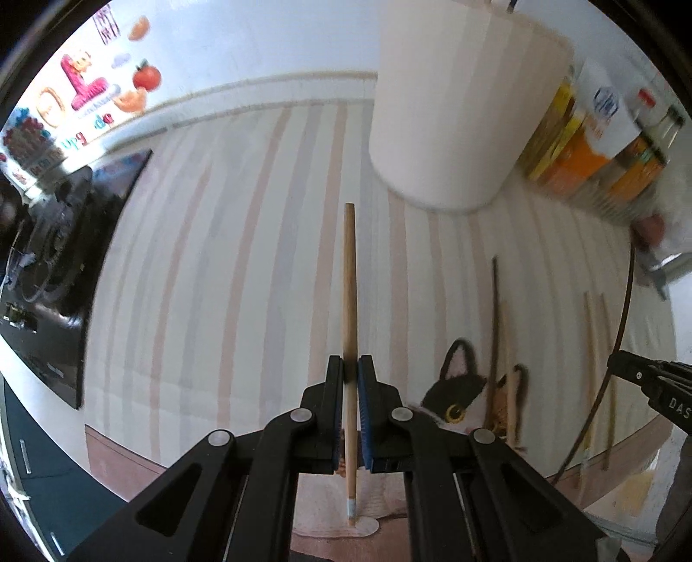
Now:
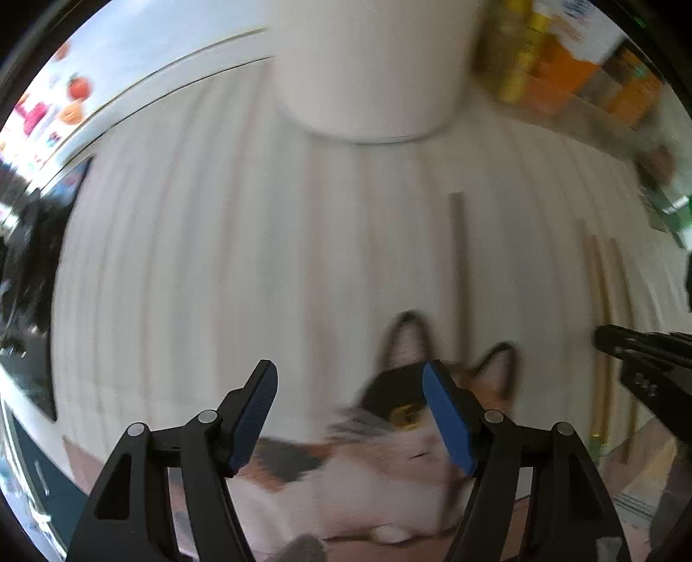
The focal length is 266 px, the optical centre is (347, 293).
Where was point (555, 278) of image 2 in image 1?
[556, 323]
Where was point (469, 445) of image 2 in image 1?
on the gripper
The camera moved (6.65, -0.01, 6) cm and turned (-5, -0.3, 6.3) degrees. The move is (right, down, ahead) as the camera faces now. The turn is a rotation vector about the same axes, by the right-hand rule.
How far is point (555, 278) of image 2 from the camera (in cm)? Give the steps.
In image 1: (556, 323)
Lens distortion: too large to triangulate
Depth ~ 15.9 cm
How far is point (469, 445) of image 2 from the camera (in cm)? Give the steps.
In image 1: it moves with the camera, so can't triangulate
Depth ~ 6.8 cm
